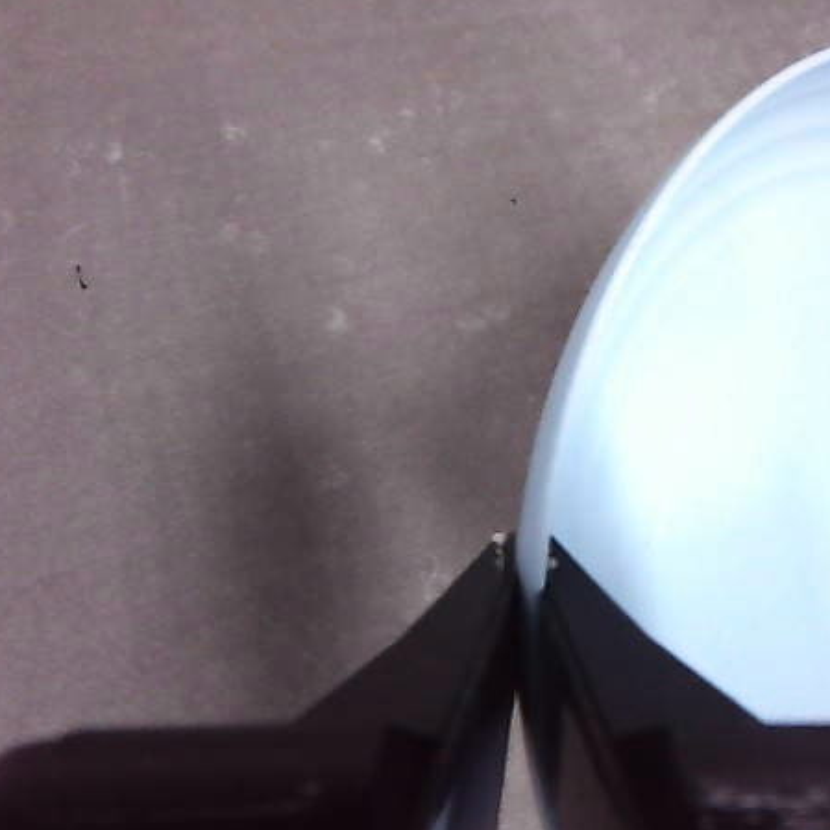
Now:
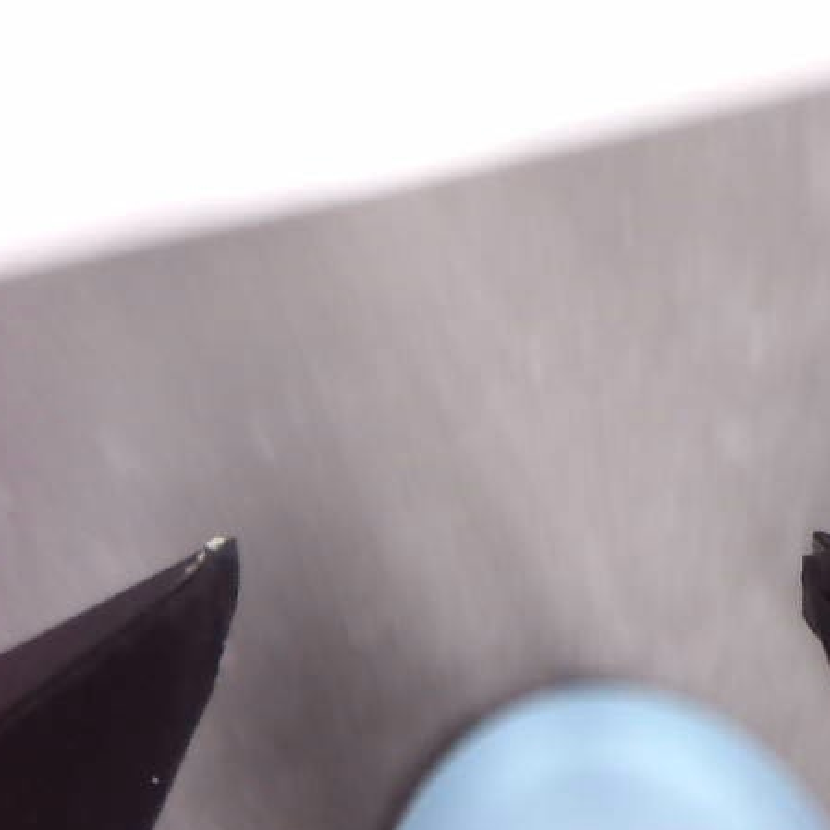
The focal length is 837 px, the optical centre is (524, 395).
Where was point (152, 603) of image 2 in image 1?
on the gripper
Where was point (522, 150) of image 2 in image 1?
out of view
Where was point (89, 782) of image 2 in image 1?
on the gripper
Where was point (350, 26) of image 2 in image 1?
out of view
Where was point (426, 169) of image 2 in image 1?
out of view
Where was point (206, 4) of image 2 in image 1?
out of view
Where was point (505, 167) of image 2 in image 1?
out of view
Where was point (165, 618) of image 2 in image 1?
on the gripper
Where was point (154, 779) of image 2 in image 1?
on the gripper
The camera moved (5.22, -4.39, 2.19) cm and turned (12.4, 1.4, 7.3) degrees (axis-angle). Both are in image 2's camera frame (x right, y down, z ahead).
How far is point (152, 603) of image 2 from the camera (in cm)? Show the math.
In image 1: it moves with the camera, so can't triangulate
Depth ≈ 10.6 cm
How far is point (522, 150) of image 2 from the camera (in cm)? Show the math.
In image 1: out of view, so can't triangulate
Depth ≈ 71.3 cm
